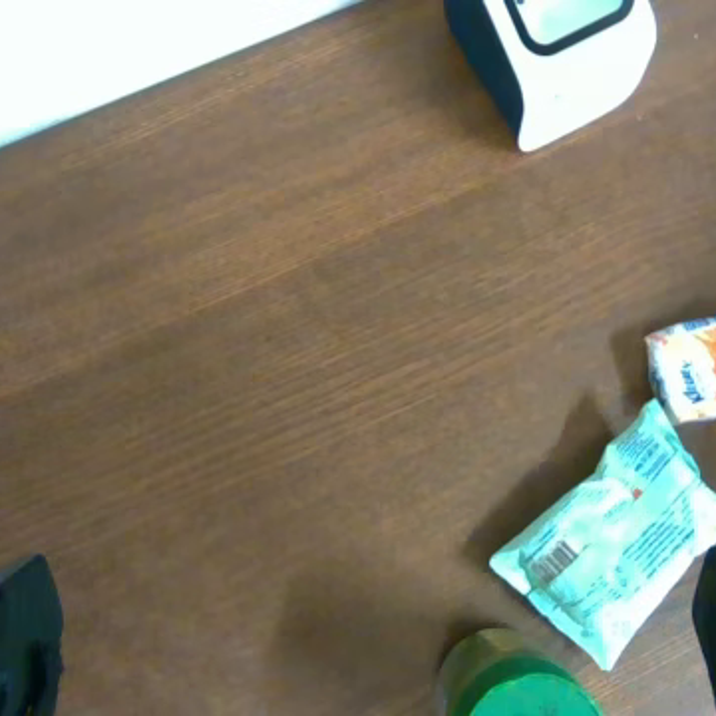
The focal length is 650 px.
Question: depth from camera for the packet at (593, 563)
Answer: 340 mm

